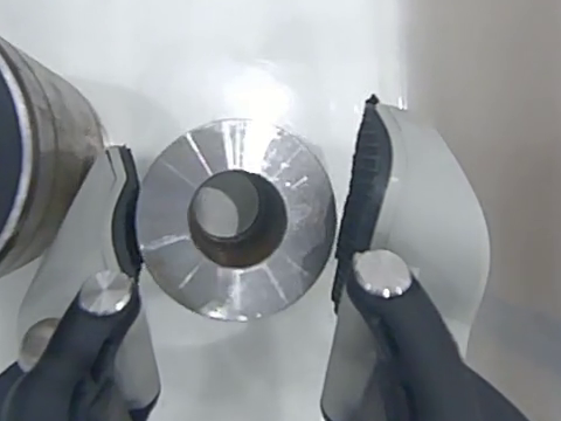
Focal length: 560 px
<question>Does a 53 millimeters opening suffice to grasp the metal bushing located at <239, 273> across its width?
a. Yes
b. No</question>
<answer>a</answer>
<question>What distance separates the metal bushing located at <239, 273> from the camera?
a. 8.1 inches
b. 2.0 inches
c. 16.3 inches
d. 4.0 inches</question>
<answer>d</answer>
